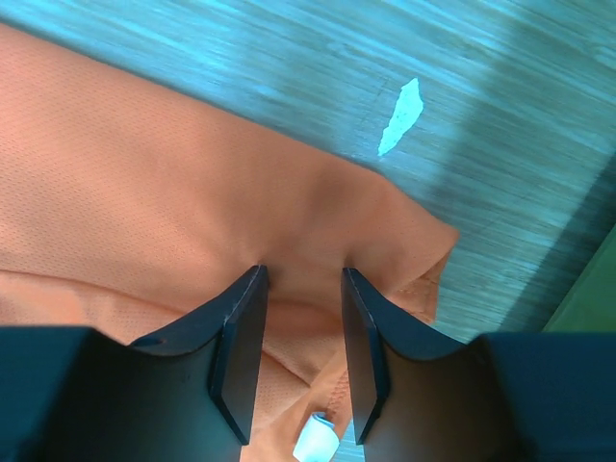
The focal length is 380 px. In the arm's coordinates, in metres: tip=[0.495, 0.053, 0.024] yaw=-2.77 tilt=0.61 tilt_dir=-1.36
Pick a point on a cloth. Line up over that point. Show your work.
Cloth: at (144, 194)
Going straight down, the gripper lands at: (301, 272)
Gap right in the picture ≈ -0.057 m
Gap up in the picture ≈ 0.033 m
Picture right, in the arm's axes = (cos(yaw), sin(yaw)) = (cos(-2.77), sin(-2.77)) = (-0.932, -0.363)
Picture up, in the arm's axes = (-sin(yaw), cos(yaw)) = (0.363, -0.932)
Move = gap right * picture right + gap up * picture up = -0.057 * (-0.932, -0.363) + 0.033 * (0.363, -0.932) = (0.065, -0.010) m
Target = tip + move = (0.495, 0.053) + (0.065, -0.010) = (0.560, 0.043) m
Distance to move = sqrt(0.065^2 + (-0.010)^2) = 0.066 m
Already lined up (within 0.02 m)? 0.066 >= 0.02, so no
